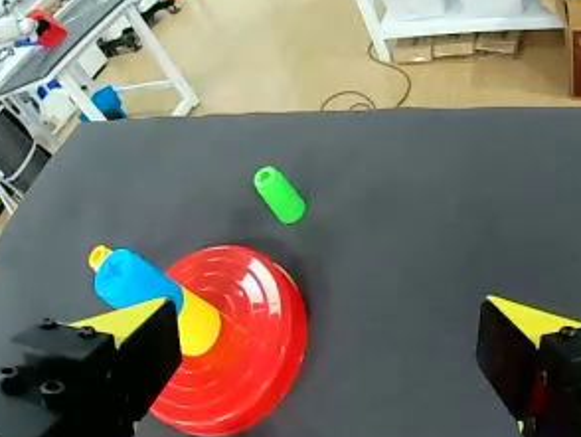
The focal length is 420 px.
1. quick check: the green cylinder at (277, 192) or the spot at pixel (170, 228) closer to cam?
green cylinder at (277, 192)
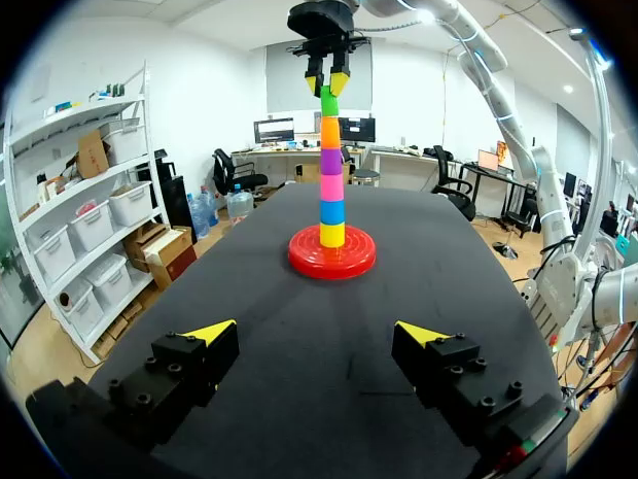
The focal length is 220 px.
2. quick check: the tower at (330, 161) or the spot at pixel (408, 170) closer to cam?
tower at (330, 161)
